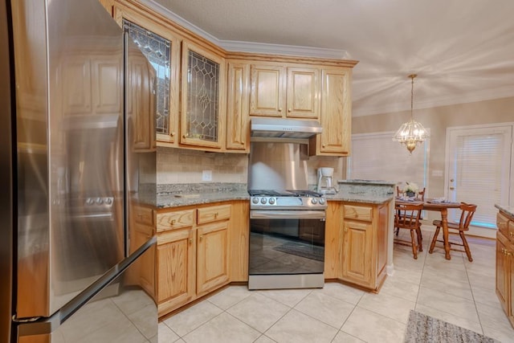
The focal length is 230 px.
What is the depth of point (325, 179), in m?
2.592
